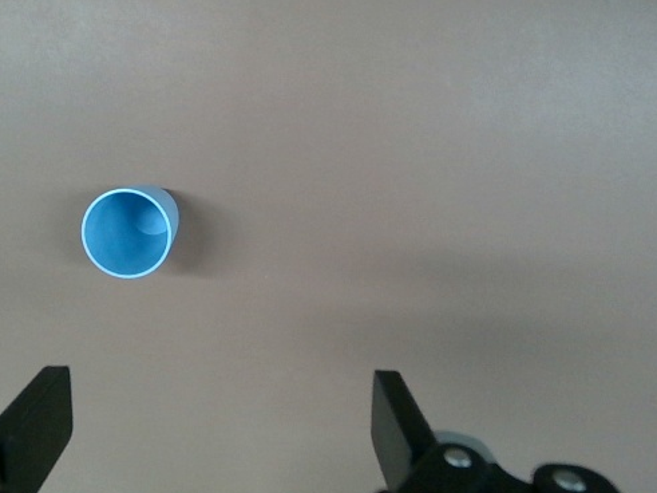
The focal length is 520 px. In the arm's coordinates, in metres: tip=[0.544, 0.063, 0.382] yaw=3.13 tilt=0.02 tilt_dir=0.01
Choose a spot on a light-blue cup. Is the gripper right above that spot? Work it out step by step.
Light-blue cup: pixel (130, 224)
Going straight down, the gripper lands at: (254, 207)
Offset right in the picture ≈ -0.128 m
Offset up in the picture ≈ -0.014 m
Picture right, in the arm's axes = (cos(yaw), sin(yaw)) = (cos(3.13), sin(3.13)) = (-1.000, 0.012)
Picture up, in the arm's axes = (-sin(yaw), cos(yaw)) = (-0.012, -1.000)
Move = offset right * picture right + offset up * picture up = -0.128 * (-1.000, 0.012) + (-0.014) * (-0.012, -1.000) = (0.128, 0.012) m
New position = tip + move = (0.544, 0.063) + (0.128, 0.012) = (0.672, 0.075) m
Length of the move = sqrt(0.128^2 + 0.012^2) = 0.129 m
Lined up (within 0.02 m)? 0.129 >= 0.02, so no
